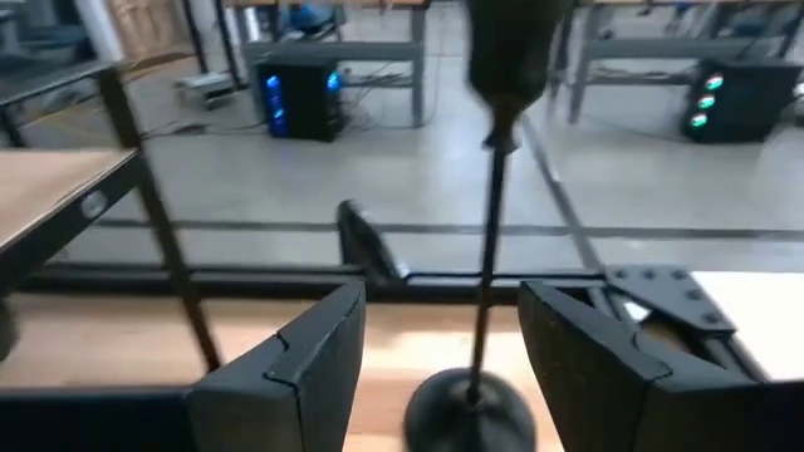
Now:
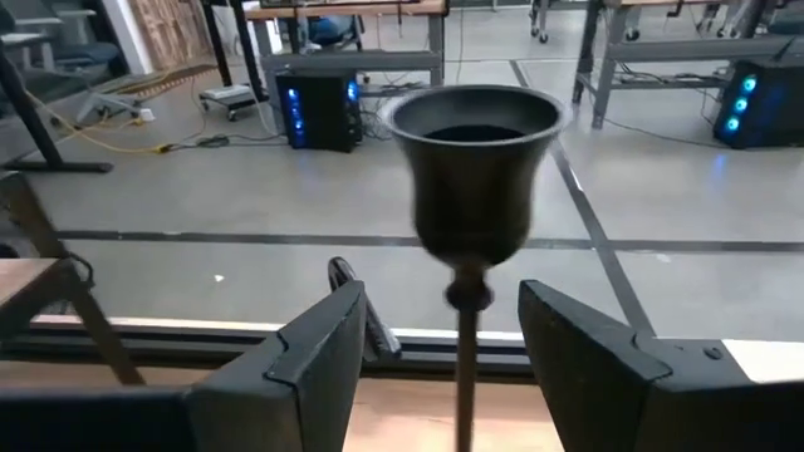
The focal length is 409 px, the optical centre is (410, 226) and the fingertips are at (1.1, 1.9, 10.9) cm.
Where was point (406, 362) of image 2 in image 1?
[414, 287]
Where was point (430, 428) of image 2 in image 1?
[440, 342]
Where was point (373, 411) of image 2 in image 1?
[388, 329]
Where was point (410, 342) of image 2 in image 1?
[417, 271]
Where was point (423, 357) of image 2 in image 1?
[430, 282]
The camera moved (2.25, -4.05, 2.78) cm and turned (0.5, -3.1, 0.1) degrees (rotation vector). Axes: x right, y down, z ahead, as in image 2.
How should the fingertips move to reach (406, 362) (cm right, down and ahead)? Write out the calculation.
Same point in image 1: (414, 287)
Lens distortion: small
Without the rotation = (414, 287) rotated by (-0.5, 3.1, -0.1) degrees = (436, 291)
Disparity in y = 291 - 362 = -71 px
Pixels from centre = 291 - 226 = 65 px
Depth = (focal length * move down - pixels from centre * move ahead) / disparity = (409 * (-4.05) - 65 * 2.78) / (-71) = (-1656.45 - 180.7) / (-71) = -1837.15 / (-71) = 25.9 cm
Right of the camera = (x - centre x) * depth / focal length = (406 - 410) * 25.9 / 409 = -0.3 cm
Down from the camera = (y - centre y) * depth / focal length = (362 - 226) * 25.9 / 409 = 8.6 cm
Offset = (right, down, depth) - fingertips = (-0.3, 8.6, 25.9) - (1.1, 1.9, 10.9) = (-1.4, 6.7, 15.0) cm
Would closing now pinch that exact spot? no
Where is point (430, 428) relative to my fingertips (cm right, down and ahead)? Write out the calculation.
Same point in image 1: (440, 342)
Lens distortion: small
Without the rotation = (440, 342) rotated by (-0.5, 3.1, -0.1) degrees = (463, 346)
Disparity in y = 346 - 428 = -82 px
Pixels from centre = 346 - 226 = 120 px
Depth = (focal length * move down - pixels from centre * move ahead) / disparity = (409 * (-4.05) - 120 * 2.78) / (-82) = (-1656.45 - 333.6) / (-82) = -1990.05 / (-82) = 24.3 cm
Right of the camera = (x - centre x) * depth / focal length = (430 - 410) * 24.3 / 409 = 1.2 cm
Down from the camera = (y - centre y) * depth / focal length = (428 - 226) * 24.3 / 409 = 12.0 cm
Offset = (right, down, depth) - fingertips = (1.2, 12.0, 24.3) - (1.1, 1.9, 10.9) = (0.1, 10.1, 13.4) cm
Would closing now pinch that exact spot? no
